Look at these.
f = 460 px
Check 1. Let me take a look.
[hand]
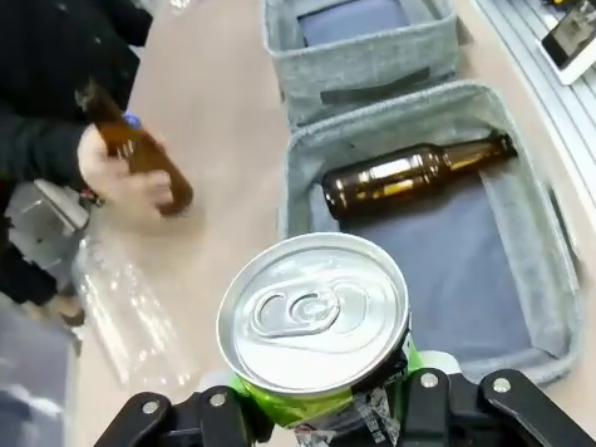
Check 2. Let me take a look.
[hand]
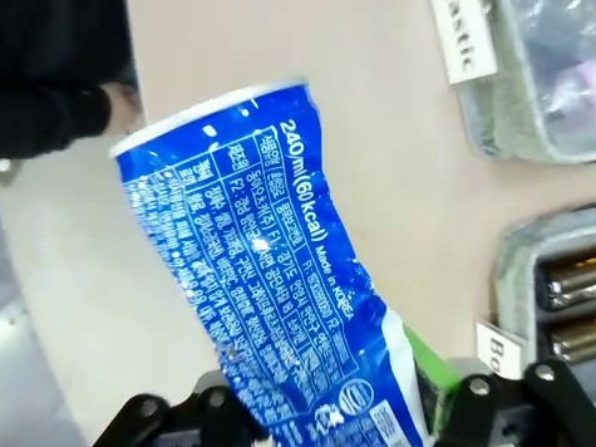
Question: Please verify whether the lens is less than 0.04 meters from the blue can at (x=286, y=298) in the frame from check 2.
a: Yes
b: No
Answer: b: No

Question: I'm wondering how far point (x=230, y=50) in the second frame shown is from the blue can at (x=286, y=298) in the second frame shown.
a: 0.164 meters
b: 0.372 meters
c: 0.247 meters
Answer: b: 0.372 meters

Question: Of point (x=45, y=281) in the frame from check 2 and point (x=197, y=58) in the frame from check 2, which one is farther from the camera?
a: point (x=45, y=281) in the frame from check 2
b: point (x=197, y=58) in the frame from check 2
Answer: a: point (x=45, y=281) in the frame from check 2

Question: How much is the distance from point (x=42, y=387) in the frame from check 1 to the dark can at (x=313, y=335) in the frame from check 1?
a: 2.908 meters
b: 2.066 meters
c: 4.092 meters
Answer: b: 2.066 meters

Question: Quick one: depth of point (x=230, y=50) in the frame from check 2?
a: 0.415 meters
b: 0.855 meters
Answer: a: 0.415 meters

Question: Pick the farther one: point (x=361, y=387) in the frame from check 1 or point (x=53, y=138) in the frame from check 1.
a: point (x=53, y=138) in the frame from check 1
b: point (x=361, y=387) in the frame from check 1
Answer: a: point (x=53, y=138) in the frame from check 1

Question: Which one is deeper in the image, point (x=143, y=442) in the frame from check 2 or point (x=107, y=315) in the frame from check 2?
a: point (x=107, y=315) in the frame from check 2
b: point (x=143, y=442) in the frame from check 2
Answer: a: point (x=107, y=315) in the frame from check 2

